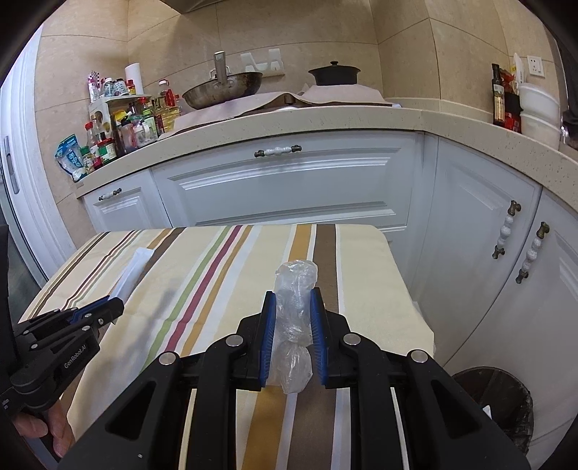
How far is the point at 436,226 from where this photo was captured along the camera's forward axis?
1.729ft

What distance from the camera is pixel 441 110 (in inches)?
18.89

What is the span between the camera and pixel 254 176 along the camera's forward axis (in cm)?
56.7

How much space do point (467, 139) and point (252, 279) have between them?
1.571 ft

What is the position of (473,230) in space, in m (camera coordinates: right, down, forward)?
(0.399, -0.028, 0.367)

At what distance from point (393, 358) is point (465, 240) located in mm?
496

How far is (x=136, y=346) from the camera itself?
0.602 ft

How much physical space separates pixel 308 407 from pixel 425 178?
2.097 ft

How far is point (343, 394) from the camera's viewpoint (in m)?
0.137

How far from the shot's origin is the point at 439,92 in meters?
0.460

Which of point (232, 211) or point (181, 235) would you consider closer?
point (181, 235)

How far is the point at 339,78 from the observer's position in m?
0.605

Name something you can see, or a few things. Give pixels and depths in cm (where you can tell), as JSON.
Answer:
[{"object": "pan", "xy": [223, 86], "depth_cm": 56.2}, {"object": "crumpled clear plastic bag", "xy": [294, 289]}, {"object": "dark trash bin", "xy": [501, 405]}]

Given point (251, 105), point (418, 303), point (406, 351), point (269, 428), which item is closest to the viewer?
point (269, 428)

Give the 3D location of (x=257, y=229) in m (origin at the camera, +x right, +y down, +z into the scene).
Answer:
(-0.058, -0.024, 0.363)

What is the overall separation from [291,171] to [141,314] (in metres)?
0.478

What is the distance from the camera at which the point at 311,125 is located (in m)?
0.478

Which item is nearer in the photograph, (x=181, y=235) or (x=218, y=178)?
(x=181, y=235)
